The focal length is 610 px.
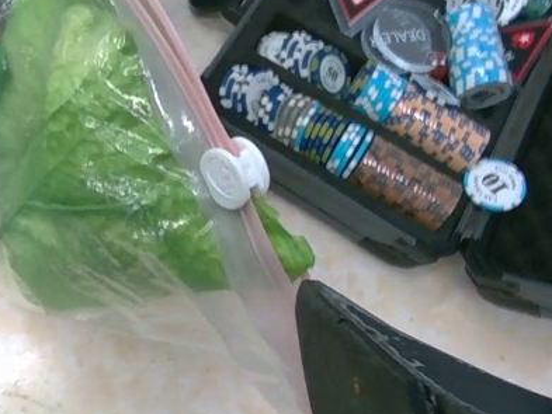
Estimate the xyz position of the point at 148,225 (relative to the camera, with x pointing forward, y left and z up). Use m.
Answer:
(0.159, 0.034, -0.005)

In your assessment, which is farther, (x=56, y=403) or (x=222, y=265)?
(x=56, y=403)

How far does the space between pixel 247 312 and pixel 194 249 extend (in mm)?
22

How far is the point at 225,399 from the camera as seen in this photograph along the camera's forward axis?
408 millimetres

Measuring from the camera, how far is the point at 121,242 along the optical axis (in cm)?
16.5

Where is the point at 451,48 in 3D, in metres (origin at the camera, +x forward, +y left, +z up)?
(0.476, -0.125, 0.116)

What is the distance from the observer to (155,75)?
5.83 inches

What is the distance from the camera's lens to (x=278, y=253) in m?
0.153

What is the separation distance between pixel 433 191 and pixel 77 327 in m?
0.253

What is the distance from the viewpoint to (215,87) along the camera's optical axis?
427mm

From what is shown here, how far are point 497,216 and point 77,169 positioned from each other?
35.7cm

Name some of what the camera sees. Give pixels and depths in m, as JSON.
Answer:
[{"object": "green leafy ball", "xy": [83, 152], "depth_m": 0.158}, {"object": "white slider", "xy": [233, 173], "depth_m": 0.145}]

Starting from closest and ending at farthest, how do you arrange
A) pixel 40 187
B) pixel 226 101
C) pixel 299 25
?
pixel 40 187
pixel 226 101
pixel 299 25

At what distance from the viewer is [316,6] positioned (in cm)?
48.2

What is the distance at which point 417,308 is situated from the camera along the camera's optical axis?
1.549 ft

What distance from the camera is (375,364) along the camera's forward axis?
0.339 ft

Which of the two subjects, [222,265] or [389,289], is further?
[389,289]

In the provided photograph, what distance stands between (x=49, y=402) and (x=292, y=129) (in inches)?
9.52
